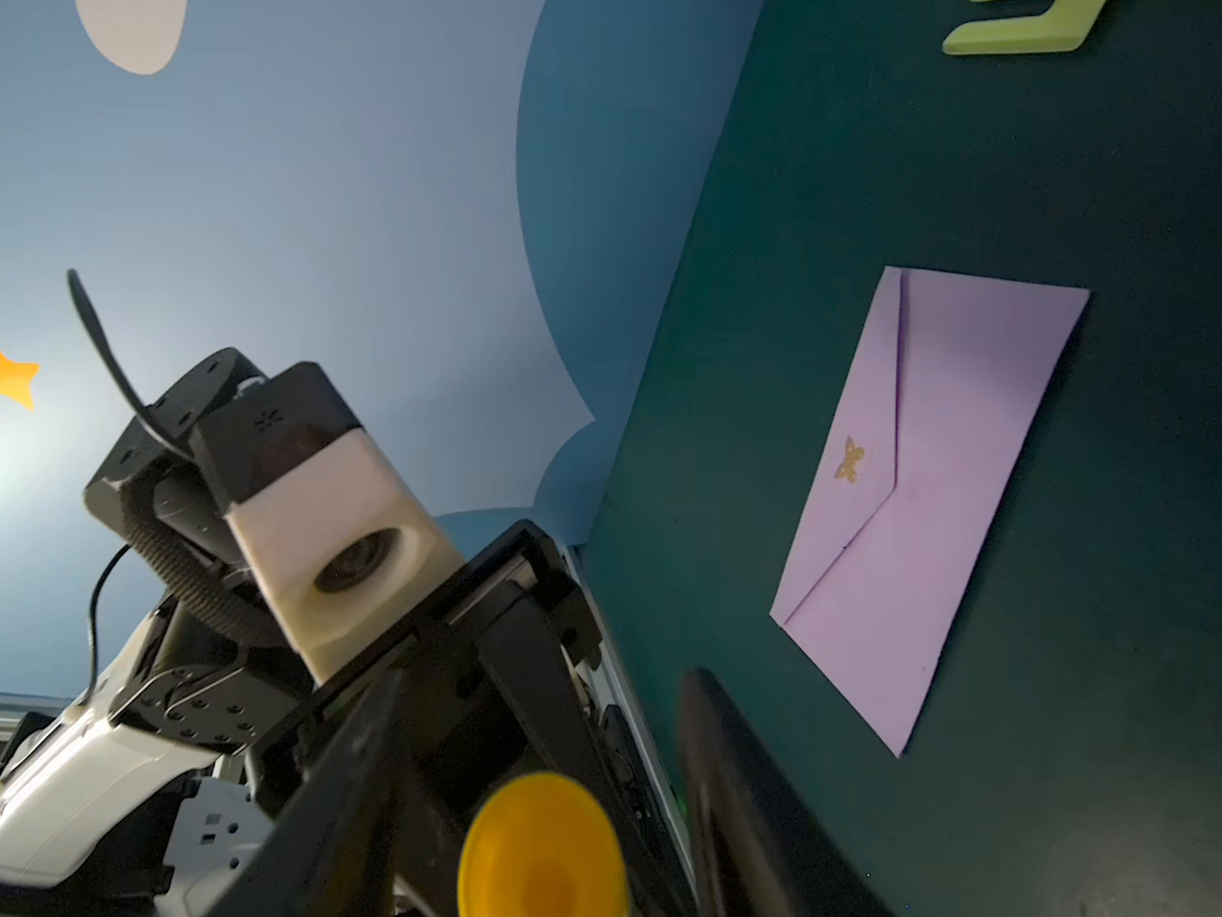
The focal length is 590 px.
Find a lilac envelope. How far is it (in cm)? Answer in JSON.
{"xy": [962, 341], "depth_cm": 30.1}
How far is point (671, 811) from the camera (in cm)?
44.6
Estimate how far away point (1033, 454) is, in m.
0.260
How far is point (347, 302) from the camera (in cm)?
59.3
